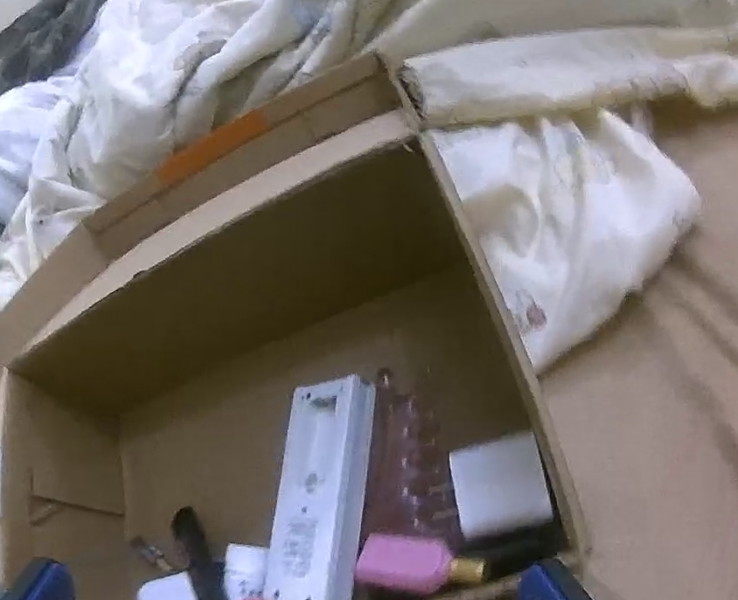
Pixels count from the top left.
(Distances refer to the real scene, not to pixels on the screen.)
Pixel (195, 89) lies at a distance from pixel (695, 572) of about 463 mm.
Between pixel (273, 37) and pixel (487, 181), the more distant from the lens is pixel (273, 37).
From pixel (487, 181) to pixel (384, 385) it is 137 mm.
Pixel (81, 90) appears at a camera distance of 518 mm.
The scene depth at pixel (384, 385) is 294 mm.
The vector from pixel (81, 90) to pixel (273, 37) has a length of 252 mm.
Between pixel (61, 88) and pixel (195, 89), the more distant from the lens is pixel (61, 88).
